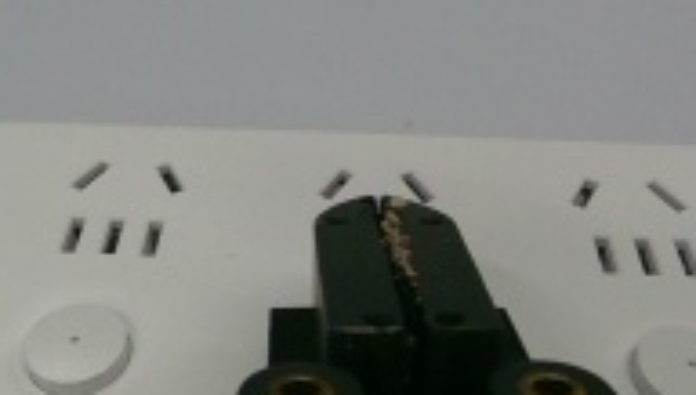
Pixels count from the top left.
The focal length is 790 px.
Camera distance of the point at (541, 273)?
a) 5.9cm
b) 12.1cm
b) 12.1cm
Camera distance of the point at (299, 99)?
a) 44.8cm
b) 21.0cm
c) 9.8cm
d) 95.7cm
b) 21.0cm
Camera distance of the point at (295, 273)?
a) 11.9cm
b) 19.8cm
a) 11.9cm
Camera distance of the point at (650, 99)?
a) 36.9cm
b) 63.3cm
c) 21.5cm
c) 21.5cm
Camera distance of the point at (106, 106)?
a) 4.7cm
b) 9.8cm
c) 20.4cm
c) 20.4cm
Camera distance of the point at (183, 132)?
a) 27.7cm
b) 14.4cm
b) 14.4cm
